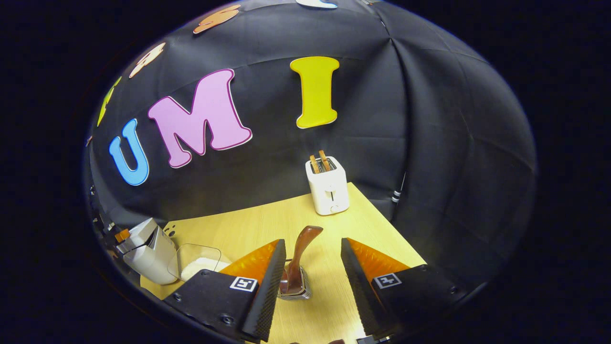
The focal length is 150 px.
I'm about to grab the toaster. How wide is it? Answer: 4.5 in
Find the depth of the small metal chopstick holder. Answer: 7.8 in
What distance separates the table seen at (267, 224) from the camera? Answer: 20.6 in
